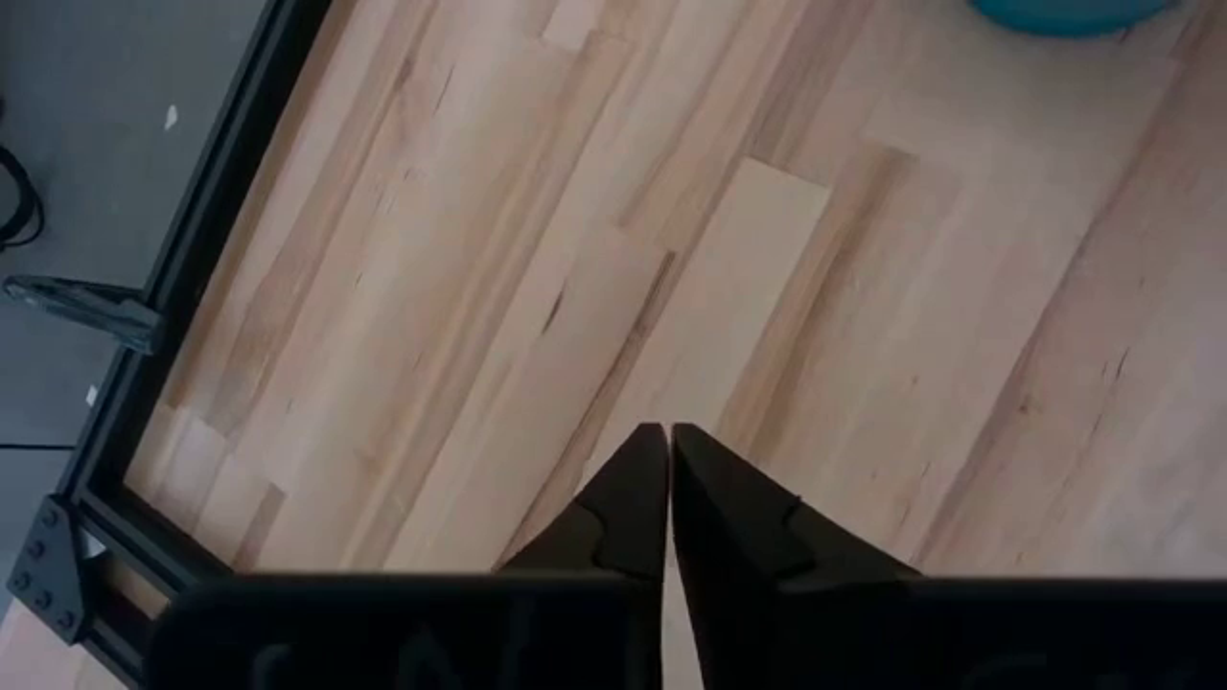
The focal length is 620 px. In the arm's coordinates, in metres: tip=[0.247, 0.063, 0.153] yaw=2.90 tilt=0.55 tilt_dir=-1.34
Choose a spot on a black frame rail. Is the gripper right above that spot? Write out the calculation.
Black frame rail: at (100, 526)
Where the gripper would land: (747, 447)
Gap right in the image ~ -0.360 m
Gap up in the image ~ -0.044 m
Image right, in the arm's axes = (cos(yaw), sin(yaw)) = (cos(2.90), sin(2.90)) = (-0.971, 0.239)
Image up, in the arm's axes = (-sin(yaw), cos(yaw)) = (-0.239, -0.971)
Move = gap right * image right + gap up * image up = -0.360 * (-0.971, 0.239) + (-0.044) * (-0.239, -0.971) = (0.360, -0.043) m
New position = tip + move = (0.247, 0.063) + (0.360, -0.043) = (0.607, 0.020) m
Length of the move = sqrt(0.360**2 + (-0.043)**2) = 0.363 m
Lined up (within 0.02 m)? 0.363 >= 0.02, so no
